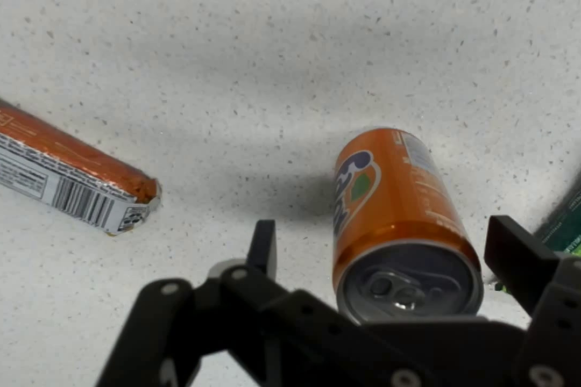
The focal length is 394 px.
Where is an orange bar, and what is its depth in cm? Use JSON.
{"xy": [57, 166], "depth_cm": 22.2}
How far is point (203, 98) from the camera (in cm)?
22.0
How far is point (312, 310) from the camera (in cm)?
9.3
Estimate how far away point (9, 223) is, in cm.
26.9
